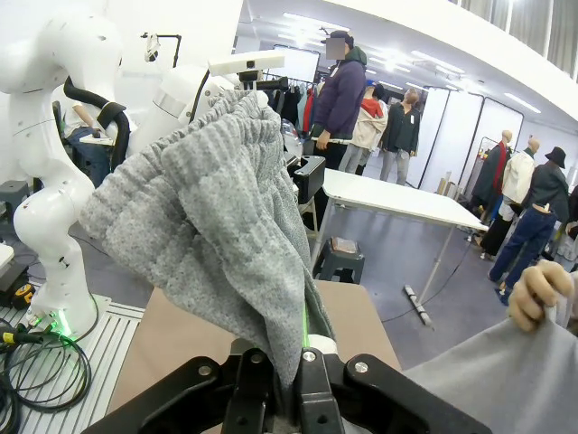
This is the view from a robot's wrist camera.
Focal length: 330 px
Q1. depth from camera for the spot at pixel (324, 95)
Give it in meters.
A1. About 2.419 m.

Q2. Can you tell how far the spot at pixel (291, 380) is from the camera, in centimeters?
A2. About 9.5 cm.

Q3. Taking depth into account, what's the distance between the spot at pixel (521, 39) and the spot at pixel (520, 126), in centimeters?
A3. About 175.2 cm.

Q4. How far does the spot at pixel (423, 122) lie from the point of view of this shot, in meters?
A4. About 5.781 m.

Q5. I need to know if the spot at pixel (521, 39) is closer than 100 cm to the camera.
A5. No.

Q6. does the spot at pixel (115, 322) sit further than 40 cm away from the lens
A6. Yes.

